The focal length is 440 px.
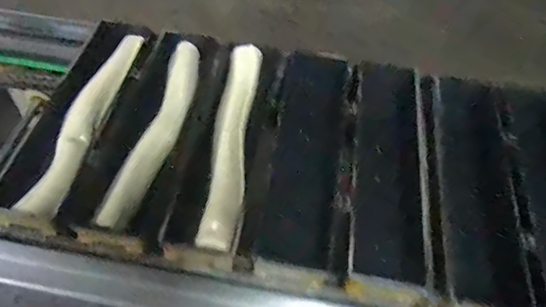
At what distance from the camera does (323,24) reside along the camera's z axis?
231.4cm

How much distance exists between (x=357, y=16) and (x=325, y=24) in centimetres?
17.0

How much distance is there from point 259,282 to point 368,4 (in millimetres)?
1916

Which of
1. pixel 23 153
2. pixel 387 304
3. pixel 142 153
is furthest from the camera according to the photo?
pixel 23 153

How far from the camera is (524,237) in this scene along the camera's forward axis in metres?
0.55

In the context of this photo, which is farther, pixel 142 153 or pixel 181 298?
pixel 142 153

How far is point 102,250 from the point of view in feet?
1.71

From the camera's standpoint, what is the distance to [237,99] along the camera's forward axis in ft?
2.25

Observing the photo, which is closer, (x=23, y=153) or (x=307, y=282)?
(x=307, y=282)

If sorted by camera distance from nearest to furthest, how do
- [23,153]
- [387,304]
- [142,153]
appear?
[387,304] → [142,153] → [23,153]

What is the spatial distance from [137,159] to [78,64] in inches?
10.16

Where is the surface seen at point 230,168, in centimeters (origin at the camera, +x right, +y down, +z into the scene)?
(-5.9, 2.1, 59.5)

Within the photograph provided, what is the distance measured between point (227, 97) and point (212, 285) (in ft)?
0.98

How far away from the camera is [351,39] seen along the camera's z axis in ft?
7.35

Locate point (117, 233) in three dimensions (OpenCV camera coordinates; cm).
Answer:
(-19.1, 9.8, 52.1)

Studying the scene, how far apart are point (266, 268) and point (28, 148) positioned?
50.7 centimetres

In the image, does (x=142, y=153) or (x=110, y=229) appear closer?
(x=110, y=229)

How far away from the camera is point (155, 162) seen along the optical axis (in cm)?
60.8

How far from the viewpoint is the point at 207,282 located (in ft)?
1.72

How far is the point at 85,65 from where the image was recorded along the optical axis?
748 millimetres

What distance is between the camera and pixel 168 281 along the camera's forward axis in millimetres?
529

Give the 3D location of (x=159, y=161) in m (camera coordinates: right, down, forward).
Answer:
(-0.163, 0.012, 0.614)

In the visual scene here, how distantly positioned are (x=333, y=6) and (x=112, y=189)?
1.92 metres
